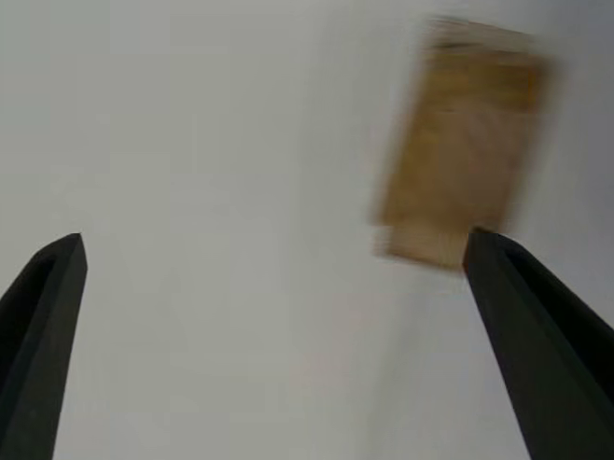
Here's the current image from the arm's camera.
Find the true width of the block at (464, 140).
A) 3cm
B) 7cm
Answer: A
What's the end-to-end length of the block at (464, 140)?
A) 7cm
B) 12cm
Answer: A
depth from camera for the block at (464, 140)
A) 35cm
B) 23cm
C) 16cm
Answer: C
